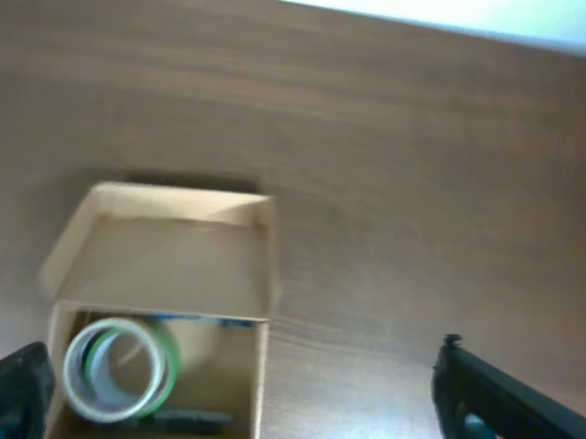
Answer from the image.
How far in the gripper's pointing direction does the box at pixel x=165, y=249 lie beyond the fingertips in cm? Digits only.
28.3
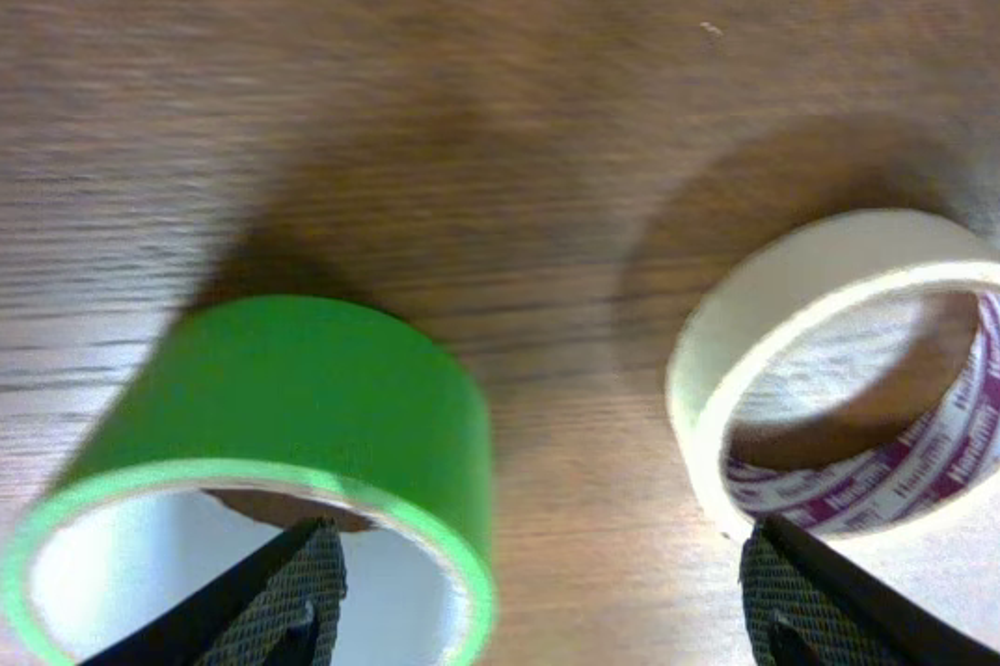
How far in the gripper's pointing direction does the roll at pixel x=868, y=255 lie beyond the fingertips in cm? Digits only.
4.8
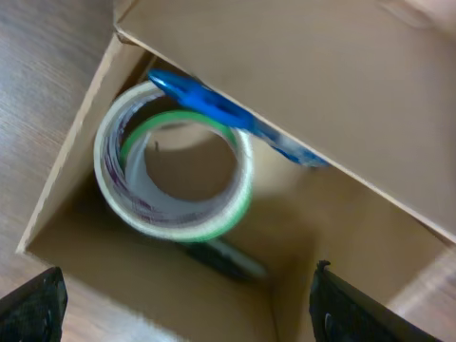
How far in the gripper's pointing direction does the tape roll at pixel x=167, y=218 lie beyond the fingertips in cm? Digits only.
9.2
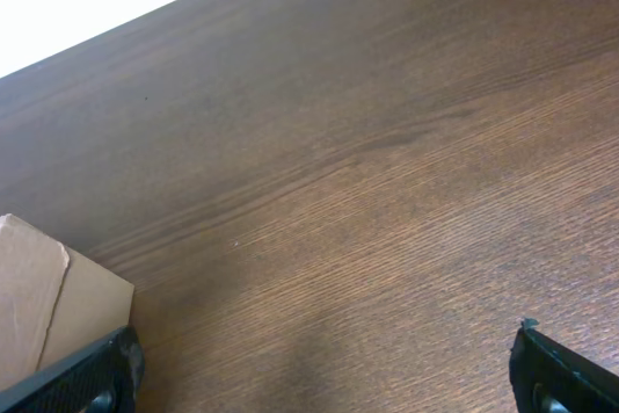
How far in the gripper's pointing direction does the box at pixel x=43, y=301 lie beyond the fingertips in cm? Digits only.
8.6
